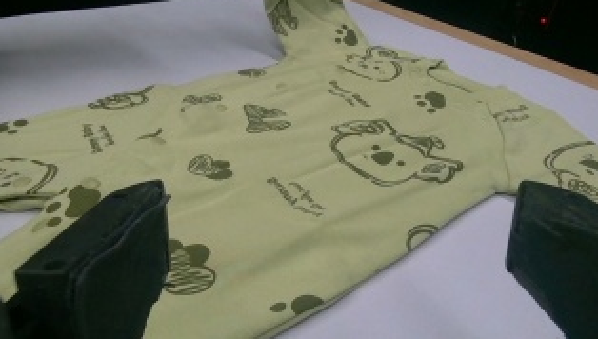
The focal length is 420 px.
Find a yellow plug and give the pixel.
can't see any yellow plug
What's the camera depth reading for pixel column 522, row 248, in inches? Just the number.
3.5
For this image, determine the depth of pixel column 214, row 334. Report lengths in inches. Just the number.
6.5
